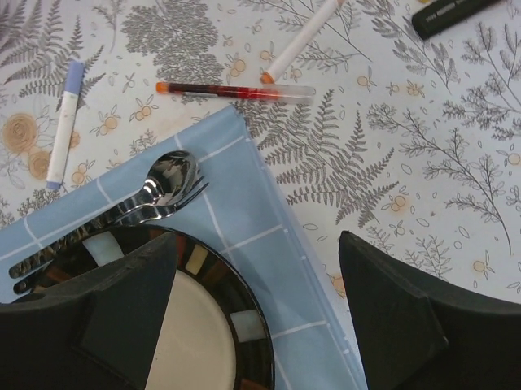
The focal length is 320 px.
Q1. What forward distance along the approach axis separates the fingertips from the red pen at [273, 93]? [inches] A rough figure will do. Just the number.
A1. 6

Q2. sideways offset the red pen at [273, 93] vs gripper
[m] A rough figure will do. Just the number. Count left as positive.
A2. -0.01

